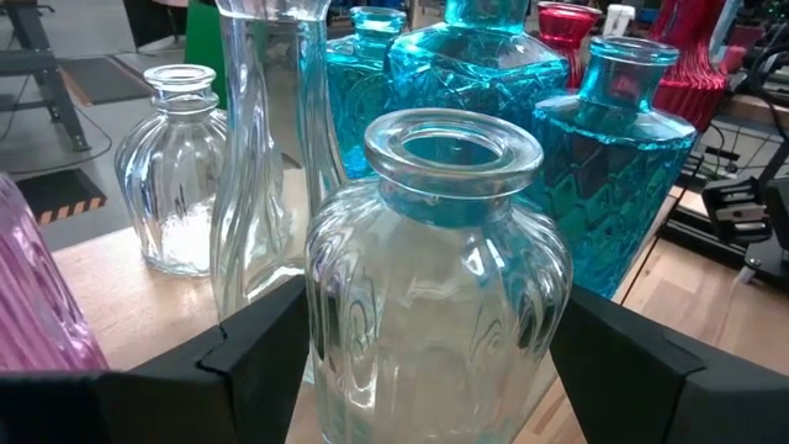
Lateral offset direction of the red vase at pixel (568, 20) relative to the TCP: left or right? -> right
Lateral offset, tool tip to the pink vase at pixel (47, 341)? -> 7.8 cm left
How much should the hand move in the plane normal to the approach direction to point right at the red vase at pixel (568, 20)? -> 9.0 cm right / 8.9 cm up
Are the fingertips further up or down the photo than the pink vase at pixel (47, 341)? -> up
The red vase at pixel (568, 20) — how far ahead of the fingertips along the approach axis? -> 16.2 cm
